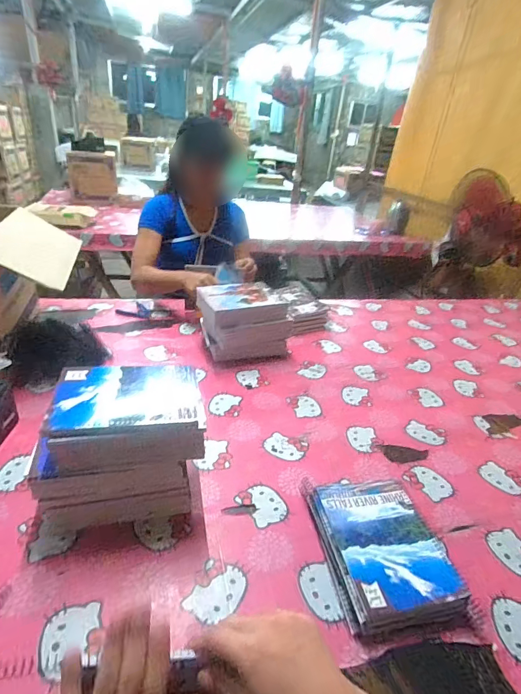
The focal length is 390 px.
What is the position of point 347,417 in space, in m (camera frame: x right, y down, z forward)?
(0.197, 0.160, 0.877)

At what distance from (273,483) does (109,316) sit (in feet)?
2.588

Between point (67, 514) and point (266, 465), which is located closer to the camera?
point (67, 514)

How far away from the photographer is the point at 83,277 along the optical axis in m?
2.300

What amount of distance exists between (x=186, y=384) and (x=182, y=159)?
1.020 metres

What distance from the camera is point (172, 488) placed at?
58.8 cm

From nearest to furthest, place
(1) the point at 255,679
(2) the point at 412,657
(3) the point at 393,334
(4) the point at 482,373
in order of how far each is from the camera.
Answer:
(1) the point at 255,679, (2) the point at 412,657, (4) the point at 482,373, (3) the point at 393,334

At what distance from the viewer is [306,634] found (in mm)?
317

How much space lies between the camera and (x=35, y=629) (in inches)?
18.32

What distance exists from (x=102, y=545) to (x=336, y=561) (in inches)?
13.24

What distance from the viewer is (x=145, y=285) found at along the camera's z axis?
1322 mm

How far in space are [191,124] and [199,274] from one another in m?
0.571

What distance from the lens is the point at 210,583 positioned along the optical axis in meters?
0.531

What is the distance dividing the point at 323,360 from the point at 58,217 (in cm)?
178.0

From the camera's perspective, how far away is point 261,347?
103.7 centimetres

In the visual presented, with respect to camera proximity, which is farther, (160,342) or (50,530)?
(160,342)

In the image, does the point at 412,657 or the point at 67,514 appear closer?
the point at 412,657

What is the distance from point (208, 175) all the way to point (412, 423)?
1072mm

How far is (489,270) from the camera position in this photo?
7.291 ft

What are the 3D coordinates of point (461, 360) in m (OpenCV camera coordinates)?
(0.620, 0.041, 1.198)

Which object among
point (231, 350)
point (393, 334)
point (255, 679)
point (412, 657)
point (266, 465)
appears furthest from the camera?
point (393, 334)

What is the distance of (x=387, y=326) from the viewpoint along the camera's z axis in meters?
1.348

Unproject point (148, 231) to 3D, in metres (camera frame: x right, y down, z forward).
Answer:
(-0.378, -0.390, 1.311)
